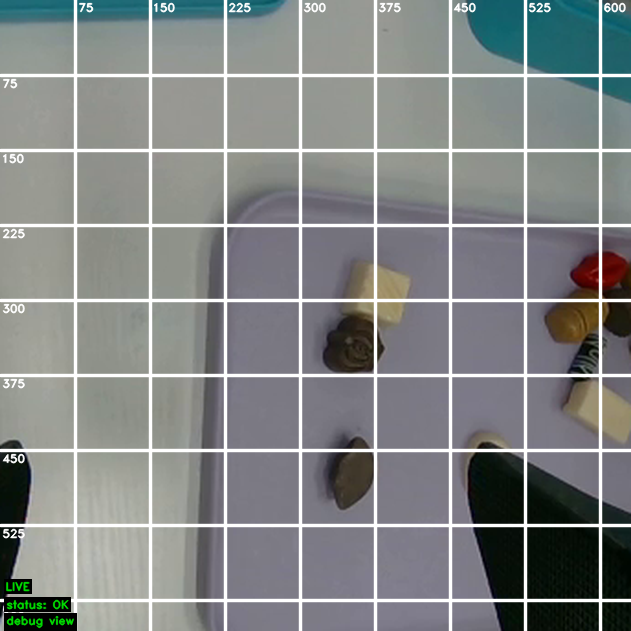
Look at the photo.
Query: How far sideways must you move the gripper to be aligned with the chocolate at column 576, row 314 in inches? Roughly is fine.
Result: Right 7 inches
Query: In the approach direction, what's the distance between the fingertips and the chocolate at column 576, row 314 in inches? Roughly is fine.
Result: Roughly 7 inches
